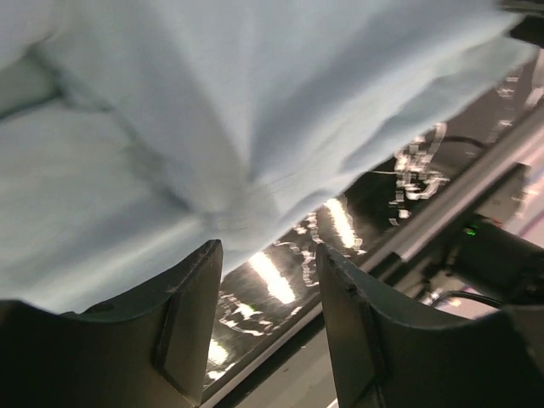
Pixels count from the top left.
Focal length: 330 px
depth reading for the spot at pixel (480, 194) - 31.9 centimeters
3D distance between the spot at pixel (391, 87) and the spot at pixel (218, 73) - 9.8 centimeters
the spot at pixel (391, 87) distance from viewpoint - 17.9 centimeters
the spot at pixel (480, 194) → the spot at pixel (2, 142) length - 36.0 centimeters
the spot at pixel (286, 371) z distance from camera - 27.9 centimeters
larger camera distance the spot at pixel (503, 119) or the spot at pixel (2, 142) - the spot at pixel (503, 119)
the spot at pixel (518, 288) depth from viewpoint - 26.6 centimeters
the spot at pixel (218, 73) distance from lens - 13.4 centimeters
